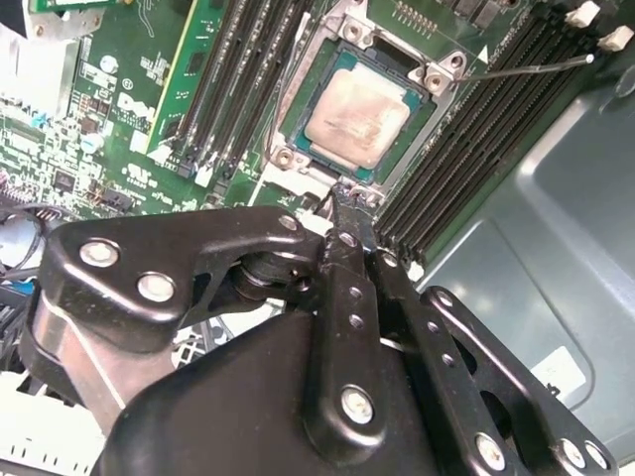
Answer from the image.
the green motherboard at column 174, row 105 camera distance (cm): 18.0
